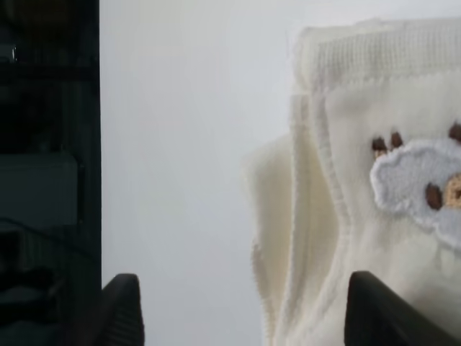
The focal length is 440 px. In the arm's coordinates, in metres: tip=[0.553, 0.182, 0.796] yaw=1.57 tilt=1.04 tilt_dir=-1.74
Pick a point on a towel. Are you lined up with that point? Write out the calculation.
Towel: pixel (359, 231)
Going straight down, the gripper lands at: (352, 250)
Gap right in the picture ≈ 0.002 m
Gap up in the picture ≈ 0.007 m
Picture right, in the arm's axes = (cos(yaw), sin(yaw)) = (cos(1.57), sin(1.57)) = (0.001, 1.000)
Picture up, in the arm's axes = (-sin(yaw), cos(yaw)) = (-1.000, 0.001)
Move = gap right × picture right + gap up × picture up = 0.002 × (0.001, 1.000) + 0.007 × (-1.000, 0.001) = (-0.007, 0.002) m
Target = tip + move = (0.553, 0.182) + (-0.007, 0.002) = (0.546, 0.184) m
Length of the move = √((-0.007)² + 0.002²) = 0.007 m
Lined up (within 0.02 m)? 0.007 < 0.02, so yes
